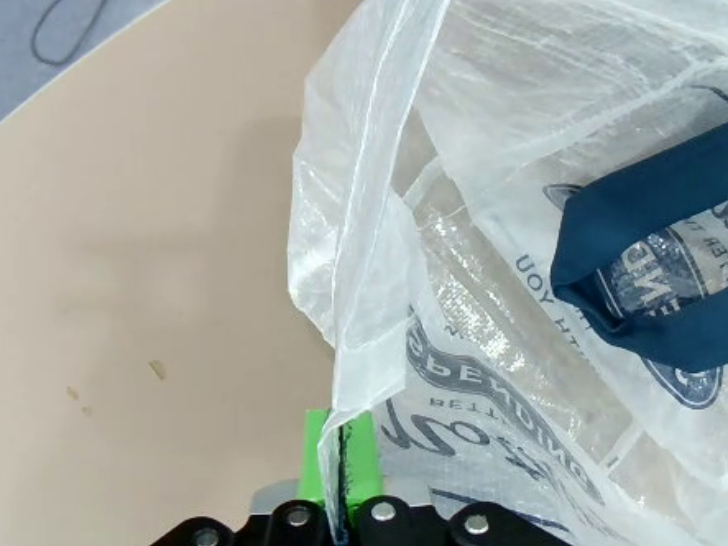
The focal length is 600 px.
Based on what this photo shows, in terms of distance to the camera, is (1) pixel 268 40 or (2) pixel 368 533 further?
(1) pixel 268 40

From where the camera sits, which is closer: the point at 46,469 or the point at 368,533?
the point at 368,533

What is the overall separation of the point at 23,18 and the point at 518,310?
4.241 ft

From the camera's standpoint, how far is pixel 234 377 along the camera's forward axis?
0.347m

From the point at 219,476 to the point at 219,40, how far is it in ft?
0.878

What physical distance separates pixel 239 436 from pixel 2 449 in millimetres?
162

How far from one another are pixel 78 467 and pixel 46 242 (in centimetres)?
14.3

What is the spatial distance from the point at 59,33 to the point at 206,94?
1047mm

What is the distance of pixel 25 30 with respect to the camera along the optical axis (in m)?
1.100

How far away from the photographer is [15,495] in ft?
1.080

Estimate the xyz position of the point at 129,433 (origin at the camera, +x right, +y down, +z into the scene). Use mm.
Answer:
(-145, 98, 339)

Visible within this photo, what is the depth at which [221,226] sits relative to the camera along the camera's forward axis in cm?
34.3

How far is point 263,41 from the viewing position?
1.118 ft

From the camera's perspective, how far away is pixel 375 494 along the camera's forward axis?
0.370 feet

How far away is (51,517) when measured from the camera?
0.333 meters

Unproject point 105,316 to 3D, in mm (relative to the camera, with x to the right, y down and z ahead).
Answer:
(-155, 25, 335)

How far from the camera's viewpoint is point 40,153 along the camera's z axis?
0.325 meters

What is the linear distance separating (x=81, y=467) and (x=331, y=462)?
0.287 m

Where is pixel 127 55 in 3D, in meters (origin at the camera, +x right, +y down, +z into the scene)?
(-0.145, -0.134, 0.330)

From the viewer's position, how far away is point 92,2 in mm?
1119

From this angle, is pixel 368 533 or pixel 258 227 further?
pixel 258 227
